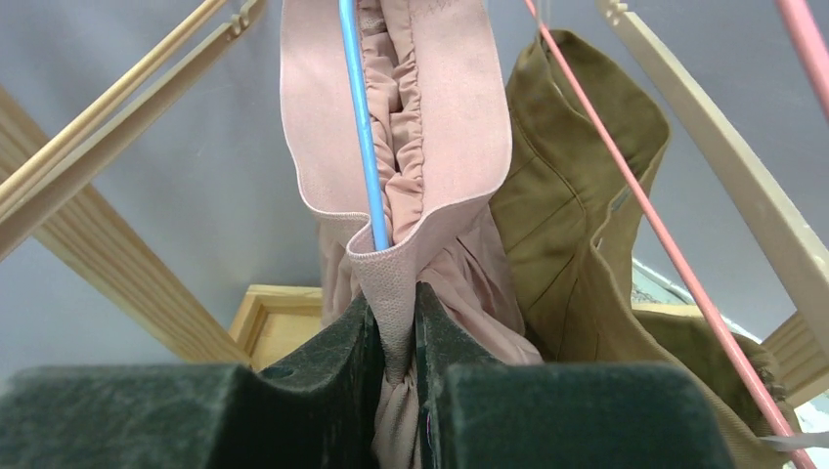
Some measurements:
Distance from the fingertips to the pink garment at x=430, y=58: 11 cm.
